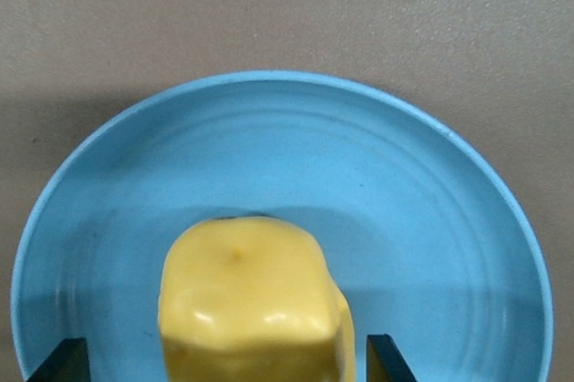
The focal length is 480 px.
**Question:** Give the distance from the end effector fingertips to the potato. Answer in cm. Round it.
**Answer:** About 3 cm.

